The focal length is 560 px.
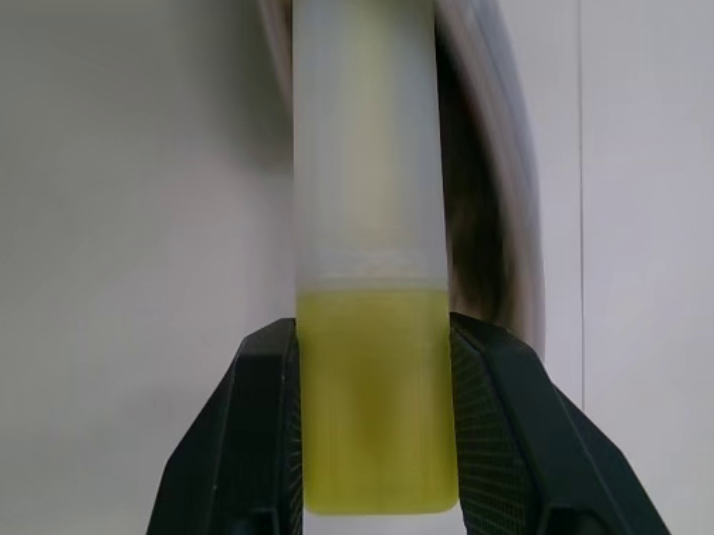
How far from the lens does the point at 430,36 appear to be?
10.3cm

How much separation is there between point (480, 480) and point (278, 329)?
0.121 ft

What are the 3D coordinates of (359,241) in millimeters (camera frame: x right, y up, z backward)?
(0, 4, -91)

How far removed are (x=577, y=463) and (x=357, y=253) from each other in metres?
0.044

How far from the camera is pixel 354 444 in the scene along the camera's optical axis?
3.32 inches

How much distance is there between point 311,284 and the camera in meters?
0.090

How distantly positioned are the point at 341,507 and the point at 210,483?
3.1cm

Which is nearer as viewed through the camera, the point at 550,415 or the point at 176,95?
the point at 550,415

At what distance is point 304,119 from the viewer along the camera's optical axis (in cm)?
9.7

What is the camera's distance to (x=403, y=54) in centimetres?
9.9

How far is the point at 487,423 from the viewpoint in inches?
2.78

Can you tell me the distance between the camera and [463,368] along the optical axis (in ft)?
0.272

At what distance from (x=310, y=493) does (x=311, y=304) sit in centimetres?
2.9

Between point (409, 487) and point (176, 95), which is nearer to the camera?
point (409, 487)

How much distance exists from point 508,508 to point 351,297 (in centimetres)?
3.8

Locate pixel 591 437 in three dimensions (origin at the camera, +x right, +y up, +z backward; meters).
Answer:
(0.027, -0.020, -0.065)

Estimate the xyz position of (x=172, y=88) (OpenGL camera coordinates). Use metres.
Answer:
(-0.046, 0.045, -0.139)

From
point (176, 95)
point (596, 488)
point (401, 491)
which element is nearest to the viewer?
point (596, 488)

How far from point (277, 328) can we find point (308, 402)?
1.3cm

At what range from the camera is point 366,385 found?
8.5 centimetres

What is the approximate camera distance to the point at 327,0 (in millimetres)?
100

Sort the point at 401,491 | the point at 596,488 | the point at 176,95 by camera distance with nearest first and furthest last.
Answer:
the point at 596,488 → the point at 401,491 → the point at 176,95
